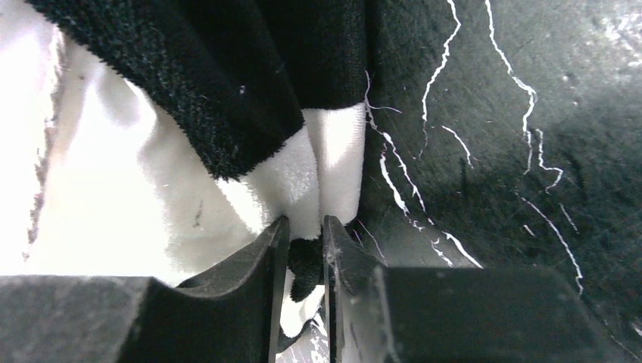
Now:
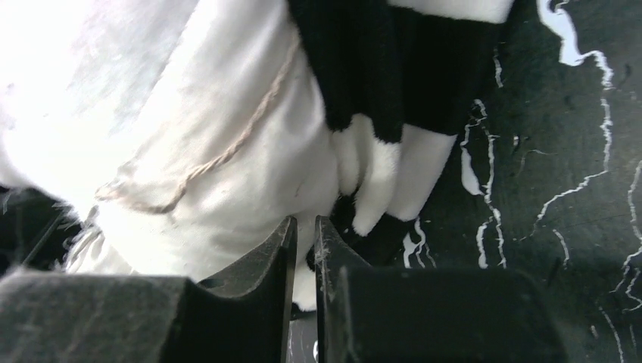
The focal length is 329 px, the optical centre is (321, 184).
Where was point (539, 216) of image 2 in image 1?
[424, 118]
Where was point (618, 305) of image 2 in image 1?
[540, 186]
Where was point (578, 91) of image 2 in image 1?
out of view
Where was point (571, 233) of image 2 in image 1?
[460, 121]
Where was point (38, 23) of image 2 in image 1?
out of view
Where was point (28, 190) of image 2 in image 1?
out of view
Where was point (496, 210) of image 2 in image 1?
[385, 134]
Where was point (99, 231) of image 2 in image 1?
out of view
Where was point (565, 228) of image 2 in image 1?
[452, 119]
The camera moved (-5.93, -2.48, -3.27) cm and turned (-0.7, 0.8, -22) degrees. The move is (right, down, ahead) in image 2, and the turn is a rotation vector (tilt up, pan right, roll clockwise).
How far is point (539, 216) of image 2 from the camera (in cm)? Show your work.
Same point in image 1: (424, 118)
Lens distortion: small
Corrected for the turn = (424, 118) rotated by (0.7, -0.8, 22) degrees = (437, 157)
Shift in x = 437 − 539 = -102 px
Pixels from centre = 437 − 321 = 116 px
Depth = (focal length × move right − pixels from centre × move ahead) / shift = (329 × (-5.93) − 116 × (-3.27)) / (-102) = (-1950.97 − (-379.32)) / (-102) = -1571.65 / (-102) = 15.4 cm
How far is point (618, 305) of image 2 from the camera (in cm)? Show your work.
Same point in image 1: (540, 186)
Lens distortion: small
Corrected for the turn = (540, 186) rotated by (0.7, -0.8, 22) degrees = (518, 262)
Shift in x = 518 − 618 = -100 px
Pixels from centre = 518 − 321 = 197 px
Depth = (focal length × move right − pixels from centre × move ahead) / shift = (329 × (-5.93) − 197 × (-3.27)) / (-100) = (-1950.97 − (-644.19)) / (-100) = -1306.78 / (-100) = 13.1 cm
